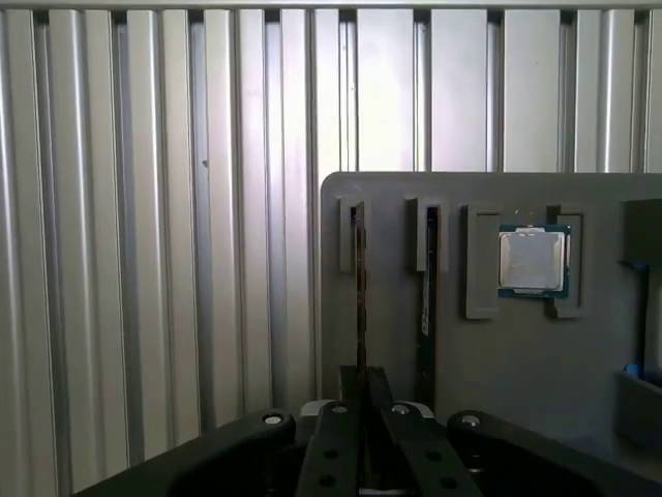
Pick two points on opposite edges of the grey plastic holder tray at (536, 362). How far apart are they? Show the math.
True size ≈ 17.0 cm
Edges: (321, 307), (638, 315)
Size in the image = √((638 − 321)² + (315 − 307)²) = 317 px
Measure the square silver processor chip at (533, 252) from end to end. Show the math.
True size ≈ 3.5 cm
Edges: (533, 295), (534, 227)
Size in the image = √((534 − 533)² + (295 − 227)²) = 68 px
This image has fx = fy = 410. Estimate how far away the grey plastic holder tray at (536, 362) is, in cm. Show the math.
Distance = focal length × true size ÷ size in the image = 410 × 17.0 ÷ 317 = 22.0 cm
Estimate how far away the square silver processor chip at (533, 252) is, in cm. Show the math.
Distance = focal length × true size ÷ size in the image = 410 × 3.5 ÷ 68 = 21.1 cm
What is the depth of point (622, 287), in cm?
21.6
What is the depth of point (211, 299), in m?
0.219
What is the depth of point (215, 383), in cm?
22.1
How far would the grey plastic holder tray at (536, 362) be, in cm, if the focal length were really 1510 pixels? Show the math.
Distance = focal length × true size ÷ size in the image = 1510 × 17.0 ÷ 317 = 81.0 cm
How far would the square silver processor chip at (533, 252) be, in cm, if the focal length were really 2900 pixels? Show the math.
Distance = focal length × true size ÷ size in the image = 2900 × 3.5 ÷ 68 = 149.3 cm
